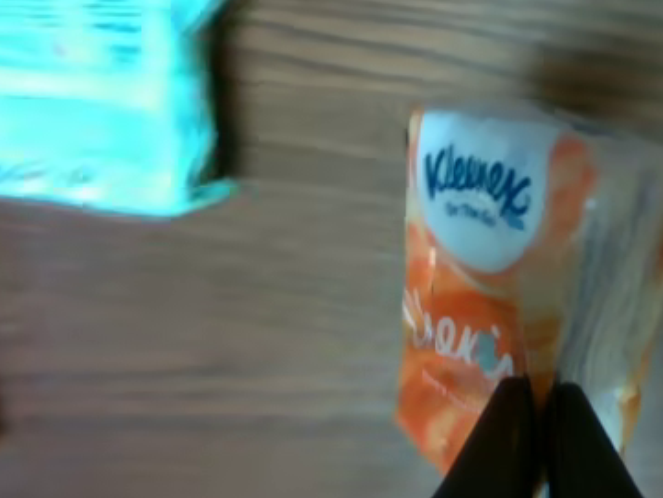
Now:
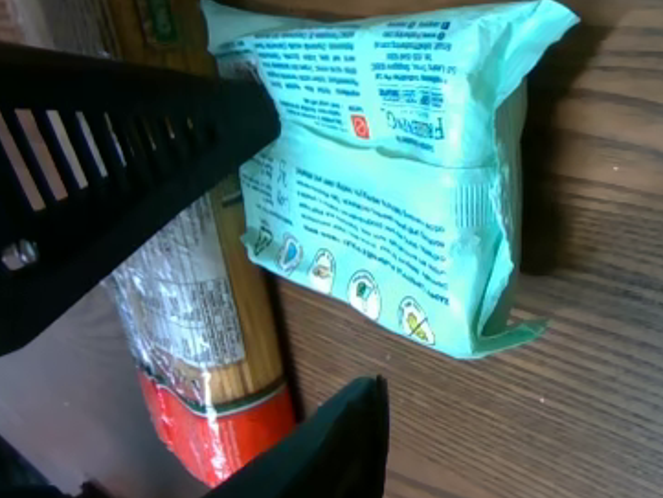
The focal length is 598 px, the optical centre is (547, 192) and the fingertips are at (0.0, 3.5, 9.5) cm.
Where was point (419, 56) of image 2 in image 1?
out of view
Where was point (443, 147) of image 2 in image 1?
[142, 60]
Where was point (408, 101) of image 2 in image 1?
[107, 31]
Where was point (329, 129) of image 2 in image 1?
[29, 54]
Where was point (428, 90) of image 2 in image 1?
[125, 22]
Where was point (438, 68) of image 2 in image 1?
[131, 7]
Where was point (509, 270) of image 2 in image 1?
[209, 139]
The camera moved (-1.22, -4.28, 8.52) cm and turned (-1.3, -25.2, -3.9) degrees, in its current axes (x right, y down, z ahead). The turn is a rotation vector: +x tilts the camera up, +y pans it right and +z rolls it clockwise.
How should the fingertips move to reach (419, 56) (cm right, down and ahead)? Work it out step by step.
Match in image 1: out of view, so can't triangulate
Depth by eye ≈ 11.6 cm
Right of the camera = (x − centre x) × depth / focal length = (419 − 547) × 11.6 / 598 = -2.5 cm
Down from the camera = (y − centre y) × depth / focal length = (56 − 192) × 11.6 / 598 = -2.6 cm
Offset = (right, down, depth) − fingertips = (-2.5, -2.6, 11.6) − (0.0, 3.5, 9.5) = (-2.5, -6.1, 2.1) cm
If I closed now, would that point be between the fingertips? no
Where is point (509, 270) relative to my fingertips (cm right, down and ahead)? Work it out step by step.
Match in image 1: (209, 139)
Lens distortion: small
Without the rotation = (209, 139) rotated by (1.3, 25.2, 3.9) degrees = (506, 121)
Shift in y = 121 − 270 = -149 px
Pixels from centre = 121 − 192 = -71 px
Depth = (focal length × move down − pixels from centre × move ahead) / shift = (598 × (-4.28) − (-71) × 8.52) / (-149) = (-2559.44 − (-604.92)) / (-149) = -1954.52 / (-149) = 13.1 cm
Right of the camera = (x − centre x) × depth / focal length = (509 − 547) × 13.1 / 598 = -0.8 cm
Down from the camera = (y − centre y) × depth / focal length = (270 − 192) × 13.1 / 598 = 1.7 cm
Offset = (right, down, depth) − fingertips = (-0.8, 1.7, 13.1) − (0.0, 3.5, 9.5) = (-0.8, -1.8, 3.6) cm
If I closed now, would that point be between the fingertips? no
